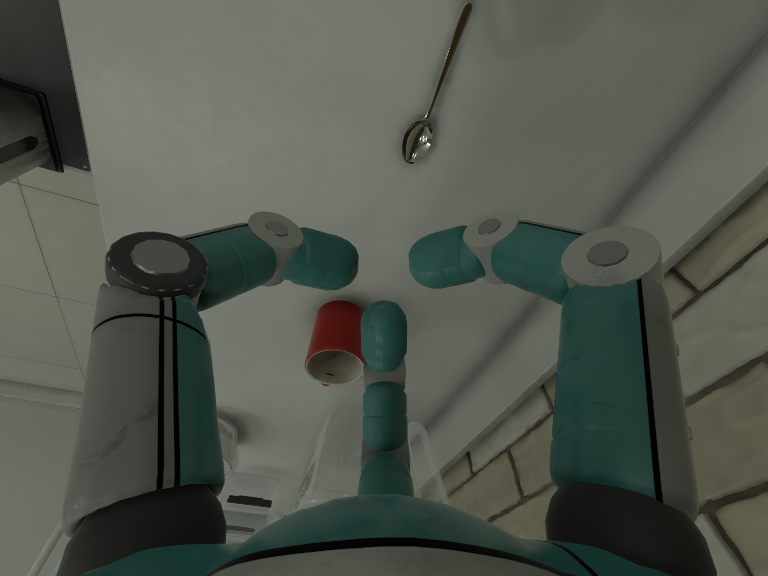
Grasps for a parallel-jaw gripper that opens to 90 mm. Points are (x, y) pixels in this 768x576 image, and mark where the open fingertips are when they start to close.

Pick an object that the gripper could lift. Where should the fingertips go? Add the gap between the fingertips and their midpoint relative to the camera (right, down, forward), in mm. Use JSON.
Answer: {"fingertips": [[418, 99], [442, 108]], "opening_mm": 26, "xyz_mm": [46, -179, 338]}

